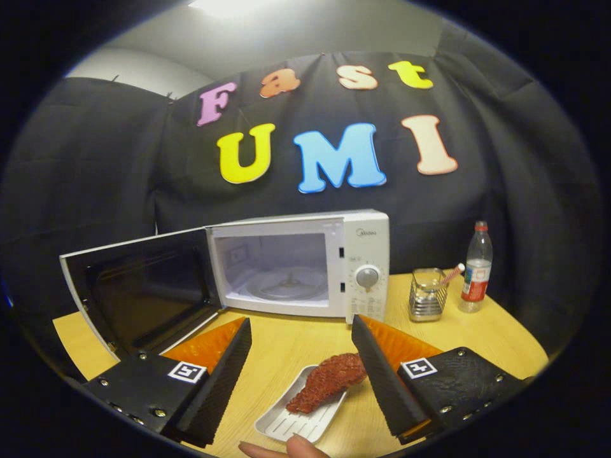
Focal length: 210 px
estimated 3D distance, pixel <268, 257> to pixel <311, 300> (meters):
0.331
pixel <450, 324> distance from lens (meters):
0.283
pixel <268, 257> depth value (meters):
0.711
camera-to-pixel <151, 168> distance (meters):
0.918
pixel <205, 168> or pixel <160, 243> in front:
pixel <160, 243>
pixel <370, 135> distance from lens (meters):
0.709
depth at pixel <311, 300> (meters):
0.417
